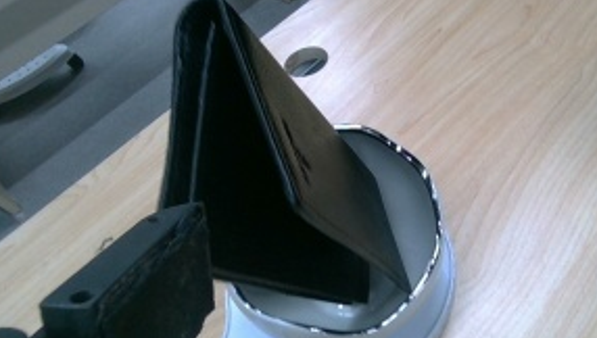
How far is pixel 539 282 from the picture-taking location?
28.1 centimetres

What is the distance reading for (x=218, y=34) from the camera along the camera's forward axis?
0.537 ft

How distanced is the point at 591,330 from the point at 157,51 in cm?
164.3

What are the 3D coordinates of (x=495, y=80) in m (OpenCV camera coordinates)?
(0.183, -0.083, 0.405)

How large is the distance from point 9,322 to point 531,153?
451 mm

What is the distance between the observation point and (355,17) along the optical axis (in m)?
0.525

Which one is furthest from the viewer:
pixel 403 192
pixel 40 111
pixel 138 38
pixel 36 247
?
pixel 138 38

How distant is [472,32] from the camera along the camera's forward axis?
454 mm

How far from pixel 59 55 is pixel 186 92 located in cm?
173.7

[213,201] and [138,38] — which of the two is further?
[138,38]

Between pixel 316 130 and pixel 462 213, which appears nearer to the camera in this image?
pixel 316 130

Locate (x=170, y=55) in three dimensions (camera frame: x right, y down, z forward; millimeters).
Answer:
(-431, -386, 1634)

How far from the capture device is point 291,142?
151 millimetres

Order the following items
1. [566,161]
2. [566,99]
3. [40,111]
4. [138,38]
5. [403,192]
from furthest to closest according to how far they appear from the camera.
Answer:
[138,38]
[40,111]
[566,99]
[566,161]
[403,192]

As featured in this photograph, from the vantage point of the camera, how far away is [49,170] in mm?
1425

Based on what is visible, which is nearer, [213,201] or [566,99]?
[213,201]

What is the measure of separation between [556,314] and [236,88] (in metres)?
0.242

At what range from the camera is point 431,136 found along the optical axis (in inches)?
15.19

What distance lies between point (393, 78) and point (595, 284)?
0.856ft

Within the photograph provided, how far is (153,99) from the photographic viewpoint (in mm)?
1500

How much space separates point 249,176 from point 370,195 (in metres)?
0.109

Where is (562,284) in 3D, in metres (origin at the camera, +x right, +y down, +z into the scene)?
(0.175, 0.077, 0.276)

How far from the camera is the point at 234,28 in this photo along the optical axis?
0.158 meters
